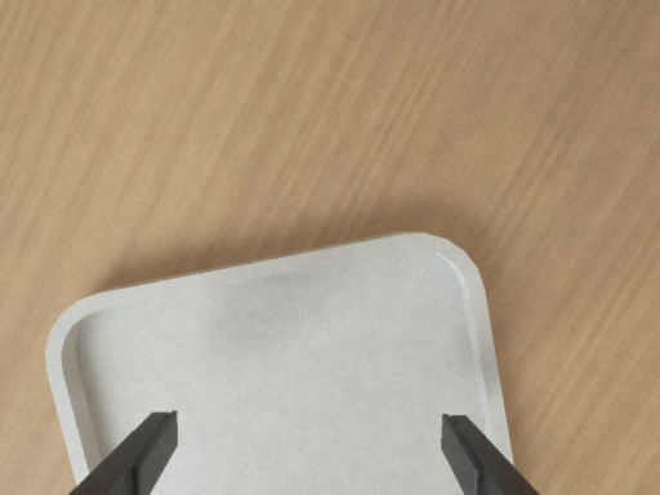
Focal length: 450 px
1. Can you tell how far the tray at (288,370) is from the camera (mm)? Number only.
153
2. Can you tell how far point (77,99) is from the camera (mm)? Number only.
148
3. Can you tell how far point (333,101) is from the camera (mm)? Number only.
148
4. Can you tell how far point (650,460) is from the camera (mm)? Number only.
160
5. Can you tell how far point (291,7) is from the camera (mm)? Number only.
145
